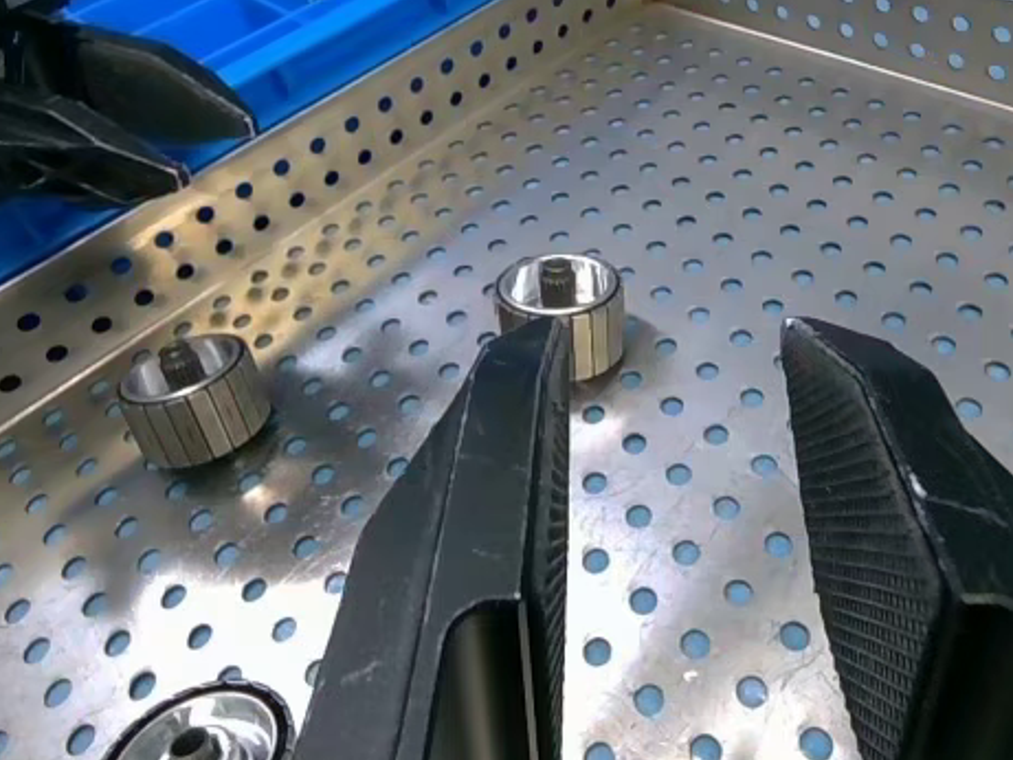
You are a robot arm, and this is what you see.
is the small shiny ribbed metal roller at <194, 400> over 1.4 centimetres wide
Answer:
Yes
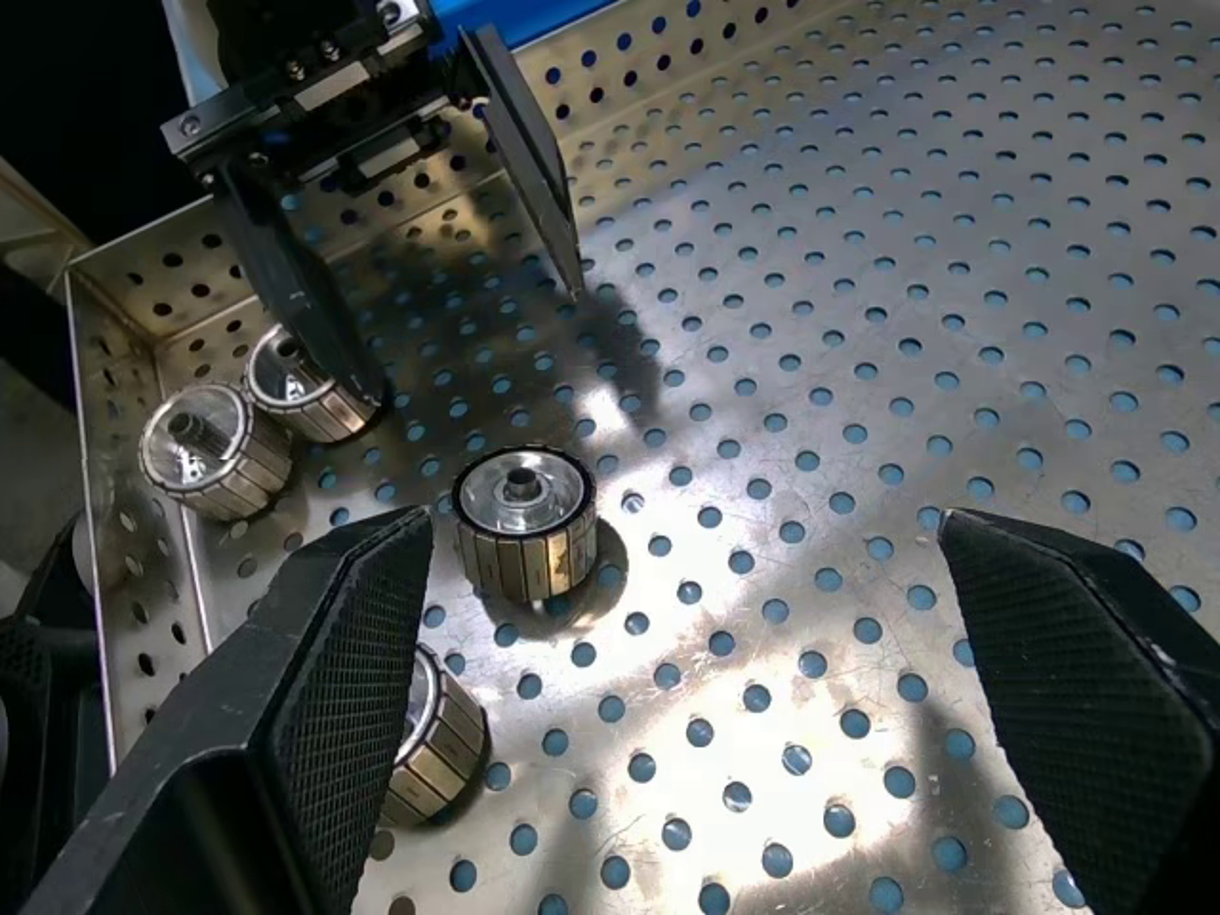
is the faceted silver roller at <214, 452> over 8 centimetres wide
Answer:
No
